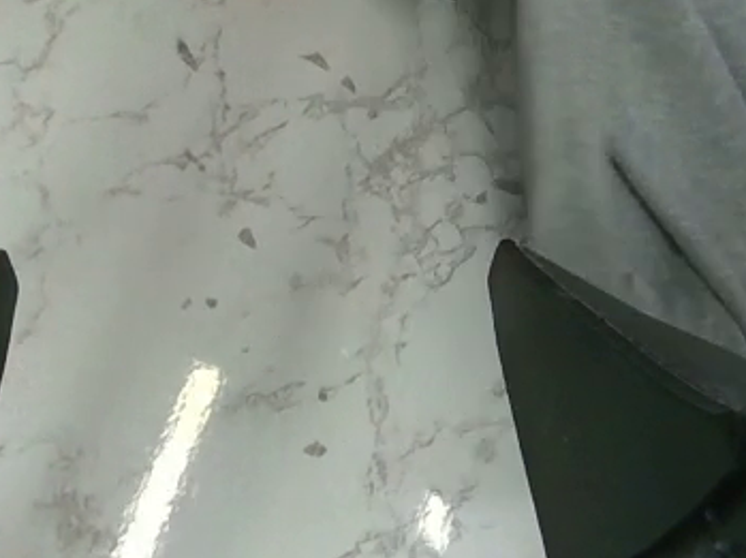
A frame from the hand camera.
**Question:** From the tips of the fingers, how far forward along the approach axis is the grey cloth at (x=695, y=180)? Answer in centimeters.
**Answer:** 21.4

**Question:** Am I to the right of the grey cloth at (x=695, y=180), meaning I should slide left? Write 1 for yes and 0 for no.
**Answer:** 0

